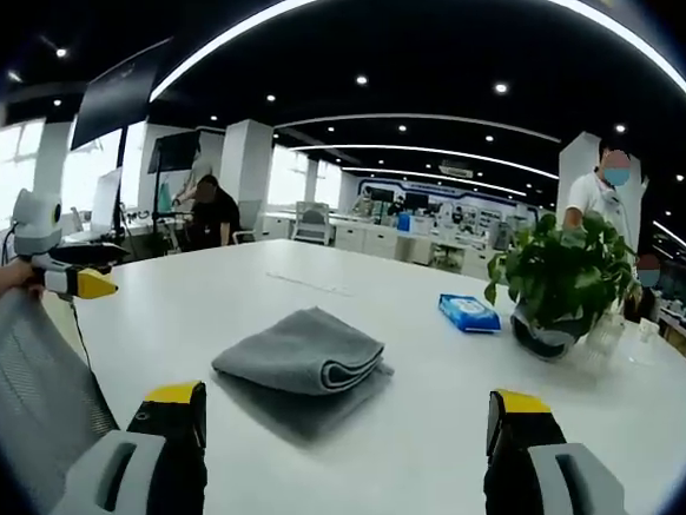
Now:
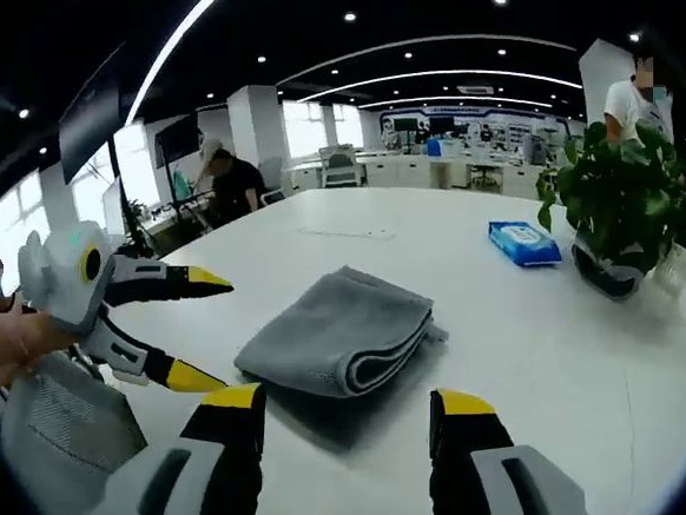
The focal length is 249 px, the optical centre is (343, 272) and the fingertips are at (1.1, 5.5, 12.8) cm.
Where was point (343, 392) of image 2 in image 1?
[318, 388]
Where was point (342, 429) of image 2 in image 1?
[304, 427]
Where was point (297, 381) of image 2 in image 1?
[274, 380]
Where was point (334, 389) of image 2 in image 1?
[309, 386]
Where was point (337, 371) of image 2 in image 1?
[313, 370]
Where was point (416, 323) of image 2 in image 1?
[371, 354]
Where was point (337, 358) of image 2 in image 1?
[313, 362]
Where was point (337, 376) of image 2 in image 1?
[313, 374]
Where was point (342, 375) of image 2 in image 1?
[317, 373]
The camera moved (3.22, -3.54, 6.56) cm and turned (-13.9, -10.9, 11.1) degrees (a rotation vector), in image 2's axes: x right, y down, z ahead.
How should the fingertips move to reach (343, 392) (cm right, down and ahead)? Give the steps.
Match in image 1: (318, 388)
Lens distortion: small
Corrected for the turn = (318, 388) rotated by (13.9, 10.9, -11.1) degrees = (381, 319)
Parallax in y = 319 − 392 = -73 px
Pixels from centre = 319 − 272 = 47 px
Depth = (focal length × move down − pixels from centre × move ahead) ÷ parallax = (249 × (-3.54) − 47 × 6.56) ÷ (-73) = (-881.46 − 308.32) ÷ (-73) = -1189.78 ÷ (-73) = 16.3 cm
Right of the camera ≈ 0.0 cm
Down from the camera ≈ 8.6 cm
From the fingertips = (right, down, depth) − fingertips = (0.0, 8.6, 16.3) − (1.1, 5.5, 12.8) = (-1.1, 3.1, 3.5) cm
Between the fingers? no
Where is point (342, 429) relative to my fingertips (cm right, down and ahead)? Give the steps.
Match in image 1: (304, 427)
Lens distortion: large, but it has little effect on this depth
Corrected for the turn = (304, 427) rotated by (13.9, 10.9, -11.1) degrees = (375, 353)
Parallax in y = 353 − 429 = -76 px
Pixels from centre = 353 − 272 = 81 px
Depth = (focal length × move down − pixels from centre × move ahead) ÷ parallax = (249 × (-3.54) − 81 × 6.56) ÷ (-76) = (-881.46 − 531.36) ÷ (-76) = -1412.82 ÷ (-76) = 18.6 cm
Right of the camera ≈ -0.1 cm
Down from the camera ≈ 13.7 cm
From the fingertips = (right, down, depth) − fingertips = (-0.1, 13.7, 18.6) − (1.1, 5.5, 12.8) = (-1.2, 8.2, 5.8) cm
Between the fingers? no
